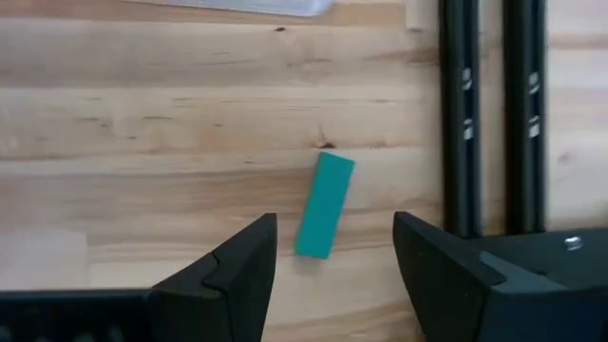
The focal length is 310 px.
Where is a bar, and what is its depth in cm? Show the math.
Pixel: (324, 205)
Endpoints: (311, 256), (338, 155)
Size in the image = sqrt((338 - 311)**2 + (256 - 155)**2) = 105 px
Actual size ~ 7.3 cm
Distance from the camera = focal length * actual size / size in the image = 310 * 7.3 / 105 = 21.6 cm
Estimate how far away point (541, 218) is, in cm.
23.5
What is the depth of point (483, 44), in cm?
24.1
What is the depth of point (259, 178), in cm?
22.9
